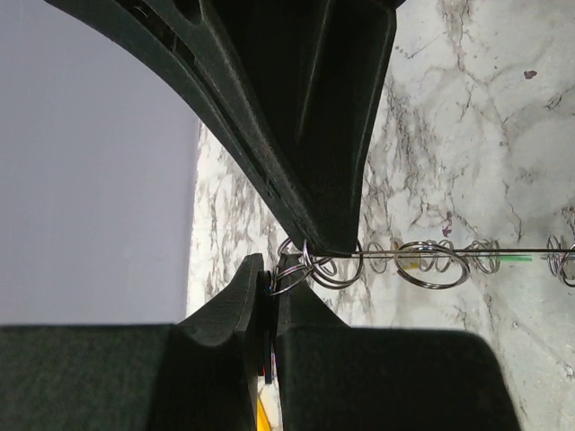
**From this vantage point, how far off is pixel (x=244, y=302)? Give it in centimetres. Round it. Digits only.**
9

**please estimate depth for pixel (x=499, y=16)
Give it in centimetres. Round it. Digits only.**
32

**Is distance camera to pixel (x=62, y=131) smaller than 120cm? Yes or no?**
yes

**Which is nearer to the camera, would you say: pixel (x=401, y=122) or pixel (x=502, y=51)?**
pixel (x=502, y=51)

**camera to pixel (x=482, y=337) distance pls
Give it in centimetres. Round it. Digits only.**
31

**Guess how far pixel (x=501, y=188) is from the lens. Give it in centimetres. Round it. Digits only.**
31

**Calculate the distance from pixel (x=482, y=337) to pixel (x=499, y=16). Give it in centimetres. Round it. Digits only.**
29

